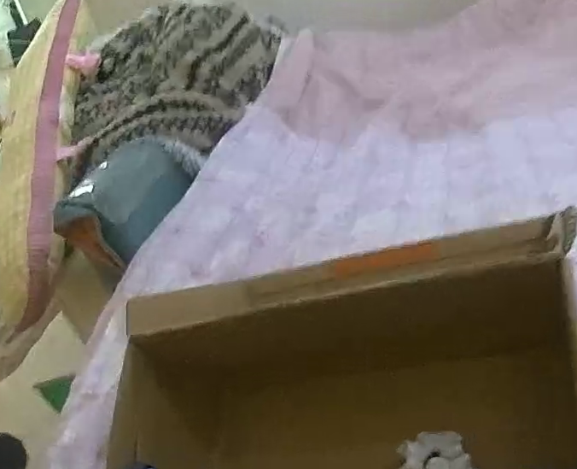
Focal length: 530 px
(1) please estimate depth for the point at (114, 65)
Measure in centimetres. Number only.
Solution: 121.2
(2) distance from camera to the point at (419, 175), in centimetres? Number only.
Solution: 78.6
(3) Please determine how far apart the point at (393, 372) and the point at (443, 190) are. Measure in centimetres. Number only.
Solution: 42.1
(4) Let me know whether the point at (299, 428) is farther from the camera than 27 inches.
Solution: nope
